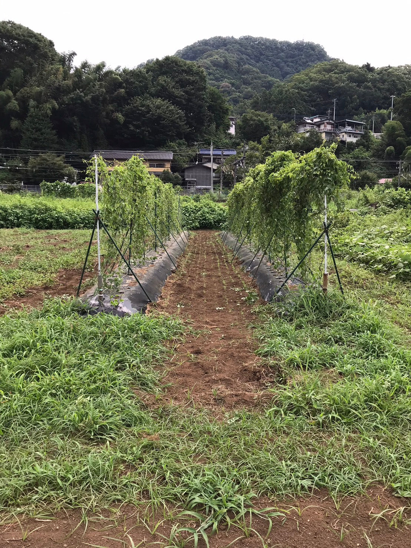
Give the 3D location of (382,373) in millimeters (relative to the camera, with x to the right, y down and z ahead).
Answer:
(1773, 995, 3699)

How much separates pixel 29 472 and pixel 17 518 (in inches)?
13.1

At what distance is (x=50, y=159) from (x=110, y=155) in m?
11.0

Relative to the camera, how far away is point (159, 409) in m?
3.36

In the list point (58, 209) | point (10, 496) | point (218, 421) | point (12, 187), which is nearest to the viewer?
point (10, 496)

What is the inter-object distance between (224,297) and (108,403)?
13.4 ft

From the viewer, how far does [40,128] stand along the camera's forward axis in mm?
40219

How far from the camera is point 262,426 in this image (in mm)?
3090

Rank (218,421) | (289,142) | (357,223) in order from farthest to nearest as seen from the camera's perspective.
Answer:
1. (289,142)
2. (357,223)
3. (218,421)

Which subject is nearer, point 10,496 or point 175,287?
point 10,496

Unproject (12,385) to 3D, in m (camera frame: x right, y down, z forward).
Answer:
(-1.77, 1.02, 3.38)

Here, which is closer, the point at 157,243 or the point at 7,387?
the point at 7,387

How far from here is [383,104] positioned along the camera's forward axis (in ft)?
199

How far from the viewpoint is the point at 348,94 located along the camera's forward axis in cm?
6169

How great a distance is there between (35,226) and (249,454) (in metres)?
17.2

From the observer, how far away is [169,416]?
10.6 ft

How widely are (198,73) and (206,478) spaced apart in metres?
57.4

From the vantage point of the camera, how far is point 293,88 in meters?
61.3

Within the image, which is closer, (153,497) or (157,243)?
(153,497)

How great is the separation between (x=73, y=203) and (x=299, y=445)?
19745 millimetres

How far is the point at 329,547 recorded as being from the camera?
2.08m

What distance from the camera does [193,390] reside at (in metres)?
3.72

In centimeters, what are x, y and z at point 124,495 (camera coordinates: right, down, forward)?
(-53, 145, 241)
